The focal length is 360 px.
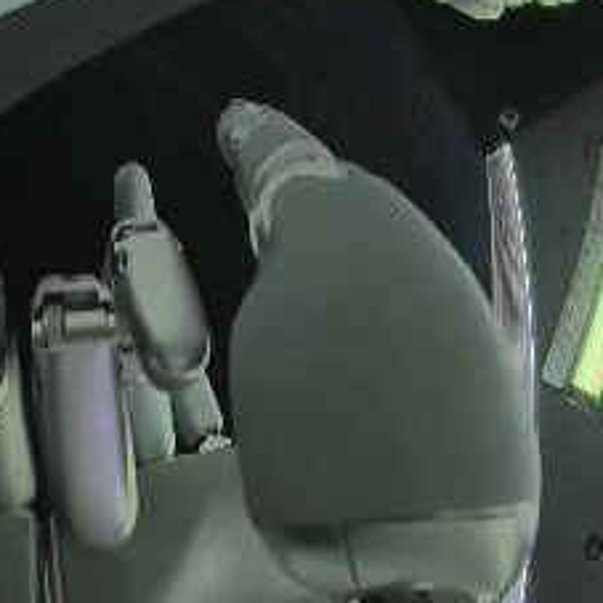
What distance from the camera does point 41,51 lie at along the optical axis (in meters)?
0.21

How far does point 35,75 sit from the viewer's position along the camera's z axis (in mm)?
229

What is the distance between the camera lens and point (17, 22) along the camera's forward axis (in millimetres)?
165

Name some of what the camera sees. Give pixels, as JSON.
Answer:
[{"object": "empty palm", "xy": [176, 484]}]

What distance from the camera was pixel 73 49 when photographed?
0.25m
